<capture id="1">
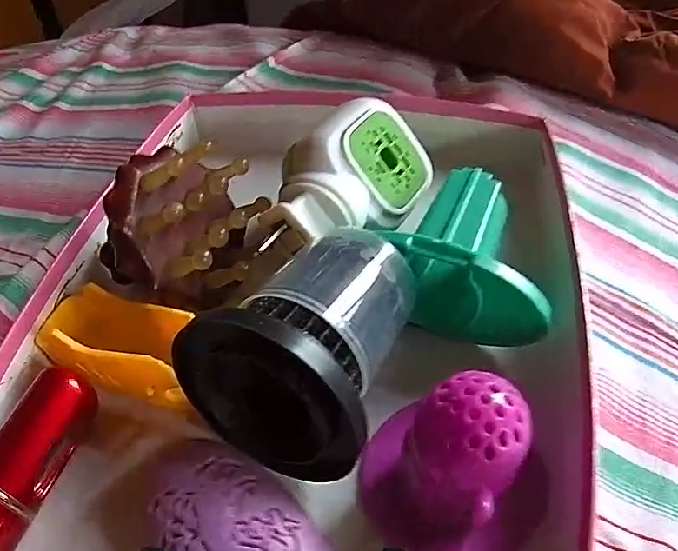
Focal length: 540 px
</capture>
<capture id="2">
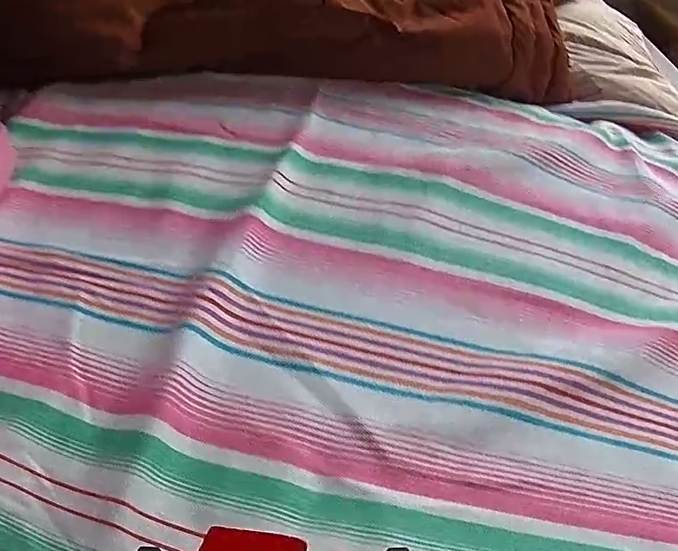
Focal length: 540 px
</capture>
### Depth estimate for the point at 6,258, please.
about 22.2 cm

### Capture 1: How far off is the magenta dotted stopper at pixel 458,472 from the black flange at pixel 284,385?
about 4.7 cm

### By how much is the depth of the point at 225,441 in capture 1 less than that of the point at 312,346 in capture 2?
5.6 cm

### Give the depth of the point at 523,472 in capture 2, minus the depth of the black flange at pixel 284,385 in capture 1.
4.7 cm

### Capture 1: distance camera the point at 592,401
about 13.3 cm

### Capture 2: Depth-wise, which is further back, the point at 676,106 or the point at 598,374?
the point at 676,106

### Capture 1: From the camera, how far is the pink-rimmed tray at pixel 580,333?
about 15.5 cm

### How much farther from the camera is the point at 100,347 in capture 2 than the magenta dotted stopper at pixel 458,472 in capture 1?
7.7 cm

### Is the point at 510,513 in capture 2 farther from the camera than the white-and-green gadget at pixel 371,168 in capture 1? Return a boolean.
false

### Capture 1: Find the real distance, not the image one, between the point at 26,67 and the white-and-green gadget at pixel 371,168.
about 44.8 cm

